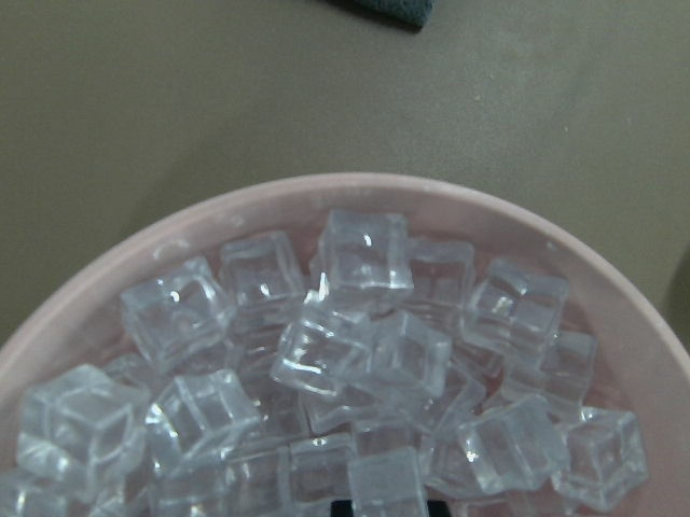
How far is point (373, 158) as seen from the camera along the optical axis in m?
0.225

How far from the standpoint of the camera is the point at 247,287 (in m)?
0.140

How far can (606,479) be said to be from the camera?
153 millimetres

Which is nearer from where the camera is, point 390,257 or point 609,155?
point 390,257

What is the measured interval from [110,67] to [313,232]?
13.6 centimetres

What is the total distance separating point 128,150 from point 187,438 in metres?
0.126

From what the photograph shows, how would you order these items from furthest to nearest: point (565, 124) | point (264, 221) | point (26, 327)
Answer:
1. point (565, 124)
2. point (264, 221)
3. point (26, 327)

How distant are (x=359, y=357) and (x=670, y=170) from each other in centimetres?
20.1

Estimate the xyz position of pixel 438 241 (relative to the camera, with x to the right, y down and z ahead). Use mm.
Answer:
(26, -4, 143)

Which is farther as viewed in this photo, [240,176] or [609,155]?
[609,155]

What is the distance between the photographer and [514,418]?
14.9 cm

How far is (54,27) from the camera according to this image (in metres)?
0.208

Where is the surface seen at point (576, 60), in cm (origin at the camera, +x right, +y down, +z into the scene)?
(11.3, -9.7, 24.5)

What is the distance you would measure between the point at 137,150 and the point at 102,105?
2.4 cm

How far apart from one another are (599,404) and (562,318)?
31 millimetres

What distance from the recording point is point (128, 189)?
20.8cm

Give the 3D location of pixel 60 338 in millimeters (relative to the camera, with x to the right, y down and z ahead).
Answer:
(-67, 19, 116)

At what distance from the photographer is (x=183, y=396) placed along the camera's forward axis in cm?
14.1

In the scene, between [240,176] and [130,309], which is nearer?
[130,309]

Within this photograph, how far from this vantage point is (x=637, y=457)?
0.150 metres

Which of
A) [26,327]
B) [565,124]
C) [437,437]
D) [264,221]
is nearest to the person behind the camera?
[26,327]

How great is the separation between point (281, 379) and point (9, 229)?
13.5 cm

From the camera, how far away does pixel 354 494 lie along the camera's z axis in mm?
142
